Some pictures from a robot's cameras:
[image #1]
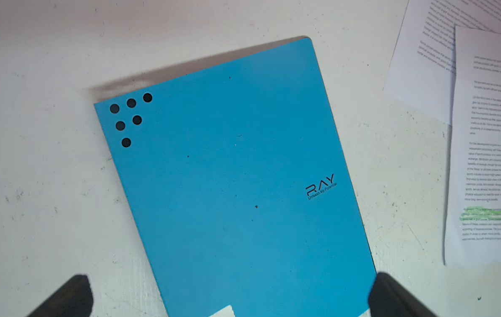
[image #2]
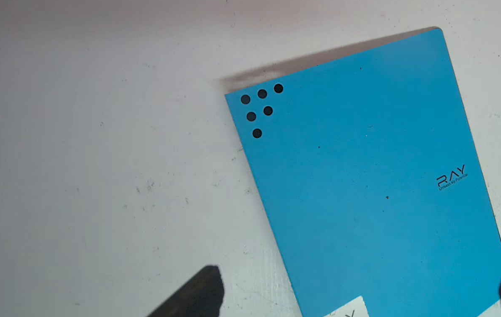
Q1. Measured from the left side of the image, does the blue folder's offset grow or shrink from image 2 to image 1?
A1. Shrink

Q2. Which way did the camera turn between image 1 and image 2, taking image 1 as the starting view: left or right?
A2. Left

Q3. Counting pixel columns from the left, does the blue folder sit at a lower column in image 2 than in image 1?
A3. No

